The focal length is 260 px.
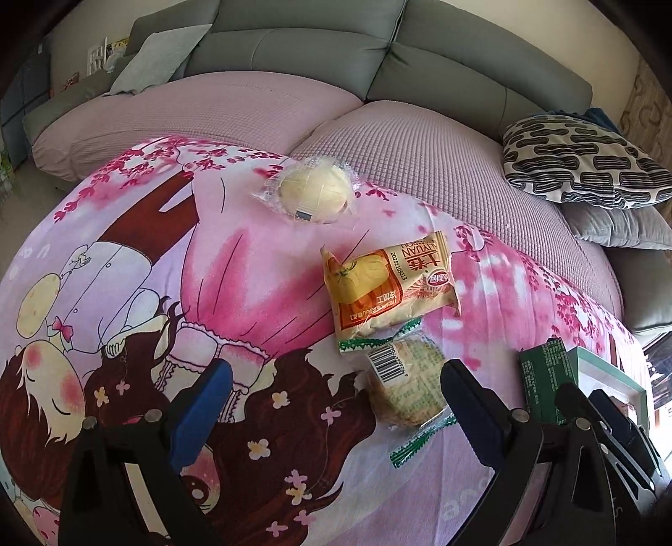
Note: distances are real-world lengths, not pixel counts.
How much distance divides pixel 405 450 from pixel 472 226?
25.3 centimetres

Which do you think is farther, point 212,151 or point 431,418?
point 212,151

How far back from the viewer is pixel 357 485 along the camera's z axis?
0.110 metres

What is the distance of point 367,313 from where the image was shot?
0.478ft

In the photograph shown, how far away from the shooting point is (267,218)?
198 millimetres

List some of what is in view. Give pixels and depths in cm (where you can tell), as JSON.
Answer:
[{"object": "green pack", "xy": [544, 378], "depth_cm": 14.0}, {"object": "clear-wrapped cracker pack", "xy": [405, 384]}, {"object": "wrapped round bun", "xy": [314, 193], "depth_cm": 17.3}, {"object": "orange-yellow packet", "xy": [388, 288], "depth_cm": 14.8}]

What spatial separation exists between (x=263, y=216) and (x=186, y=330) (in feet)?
0.358

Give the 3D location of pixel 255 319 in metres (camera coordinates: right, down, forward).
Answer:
(-0.049, 0.019, 0.154)

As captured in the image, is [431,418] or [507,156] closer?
[431,418]

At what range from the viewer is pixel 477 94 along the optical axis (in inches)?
20.32

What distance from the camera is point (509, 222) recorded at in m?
0.292

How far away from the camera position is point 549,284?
23.0cm

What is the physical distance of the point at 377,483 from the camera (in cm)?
11.1

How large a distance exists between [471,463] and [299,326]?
5.73 inches

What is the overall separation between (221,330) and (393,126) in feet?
1.464

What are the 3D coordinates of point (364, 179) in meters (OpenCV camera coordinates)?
(0.035, -0.131, 0.288)

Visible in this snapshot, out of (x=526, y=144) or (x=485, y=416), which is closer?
(x=485, y=416)

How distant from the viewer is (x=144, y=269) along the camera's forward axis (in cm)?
14.5
